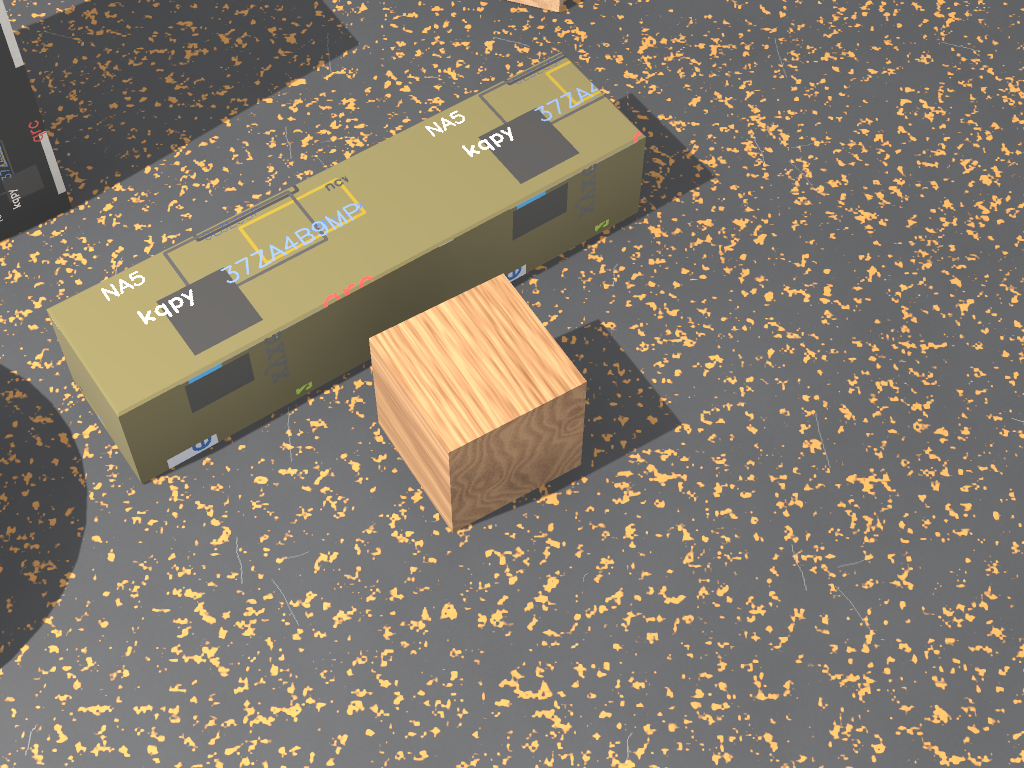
Q: Give me the depth of pixel x=603, y=608. (in cm)
A: Somewhere near 47.8 cm.
Q: What distance separates pixel x=673, y=283 from the camera in cm?
A: Its depth is about 54.4 cm.
Q: Guess how far pixel x=330, y=215 is from the lens. (in cm)
A: Maybe 50.9 cm.
Q: Estimate how far from the lens the cube seen at x=478, y=401 is. (in cm)
A: The cube seen at x=478, y=401 sits about 46.4 cm away.
